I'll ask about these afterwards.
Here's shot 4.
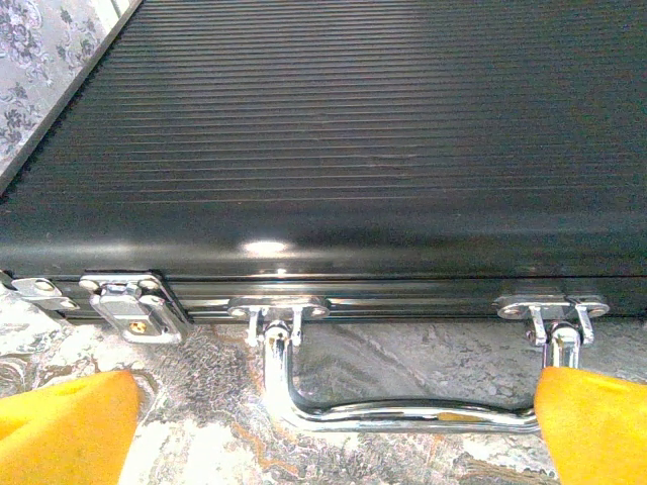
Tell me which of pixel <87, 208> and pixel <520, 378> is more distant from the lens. pixel <520, 378>
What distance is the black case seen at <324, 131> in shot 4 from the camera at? 14.1 centimeters
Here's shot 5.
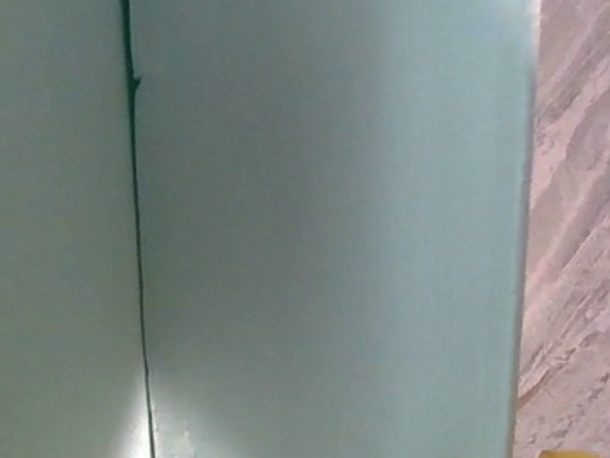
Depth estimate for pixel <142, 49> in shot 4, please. 18.8 centimeters
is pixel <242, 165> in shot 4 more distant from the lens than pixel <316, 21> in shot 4 no
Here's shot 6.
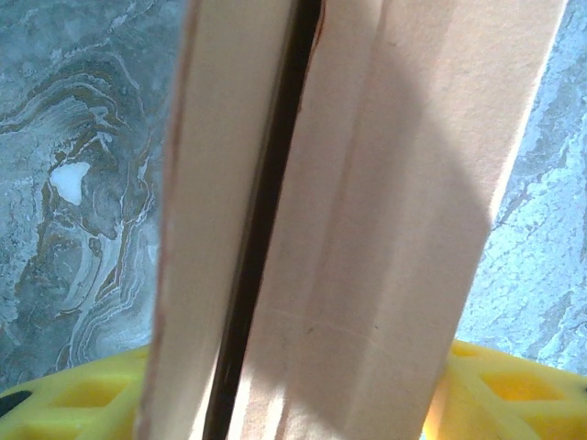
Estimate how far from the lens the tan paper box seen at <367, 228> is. 6.0 centimeters
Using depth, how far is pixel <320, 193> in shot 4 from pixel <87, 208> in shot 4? 7.4 centimeters
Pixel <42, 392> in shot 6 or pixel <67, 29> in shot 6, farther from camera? pixel <67, 29> in shot 6
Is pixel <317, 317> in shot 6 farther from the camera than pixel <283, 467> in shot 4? no
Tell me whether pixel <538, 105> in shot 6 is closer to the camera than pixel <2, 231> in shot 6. yes
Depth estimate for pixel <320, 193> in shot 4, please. 12.3 centimeters
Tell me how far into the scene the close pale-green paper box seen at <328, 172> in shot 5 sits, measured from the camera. 6.4 centimeters
